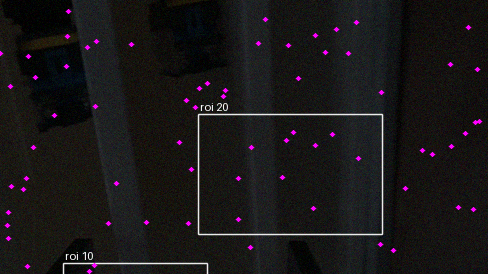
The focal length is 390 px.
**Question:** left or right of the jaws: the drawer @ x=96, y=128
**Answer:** It's left for the drawer @ x=96, y=128.

